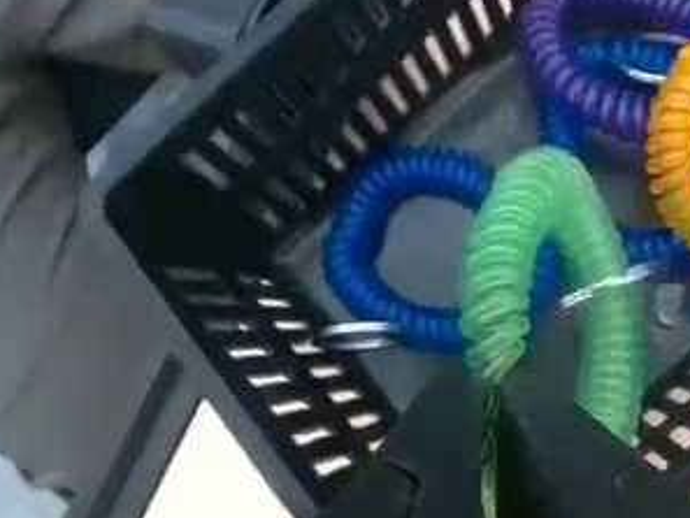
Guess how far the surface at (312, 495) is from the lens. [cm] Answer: About 12.7 centimeters.
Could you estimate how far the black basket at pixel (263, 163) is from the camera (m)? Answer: It's 0.175 meters away.
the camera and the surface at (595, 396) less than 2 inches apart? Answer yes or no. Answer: no
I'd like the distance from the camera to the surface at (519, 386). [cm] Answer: Estimated at 9.4 centimeters.
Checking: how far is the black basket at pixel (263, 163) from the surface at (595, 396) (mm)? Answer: The distance is about 92 millimeters.
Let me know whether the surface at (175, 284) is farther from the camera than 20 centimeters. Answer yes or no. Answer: no
